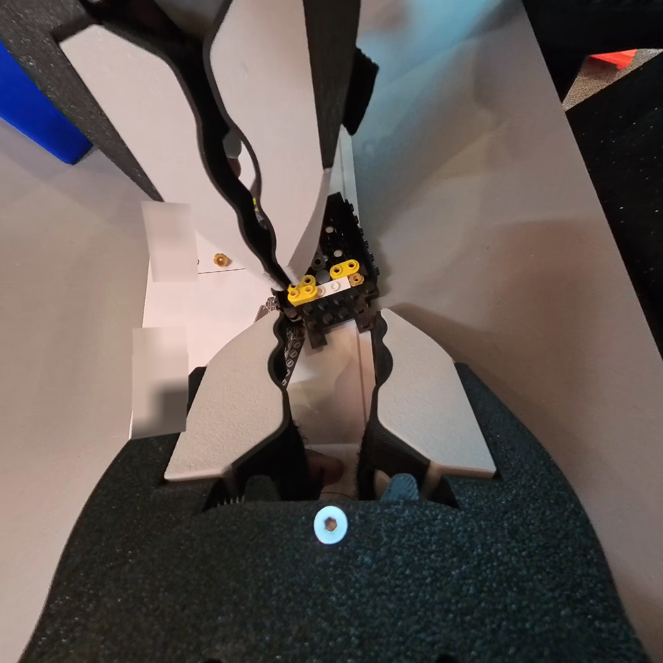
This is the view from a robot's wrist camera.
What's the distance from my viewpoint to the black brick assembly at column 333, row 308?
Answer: 141 mm
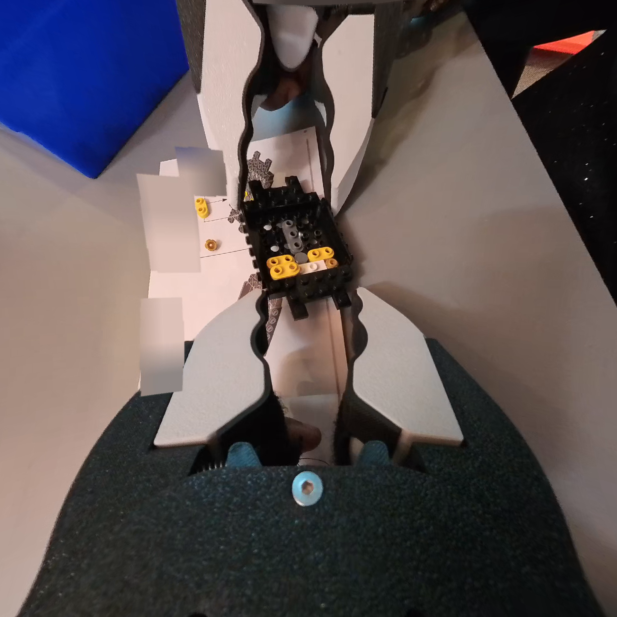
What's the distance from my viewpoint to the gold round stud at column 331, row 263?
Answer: 150 mm
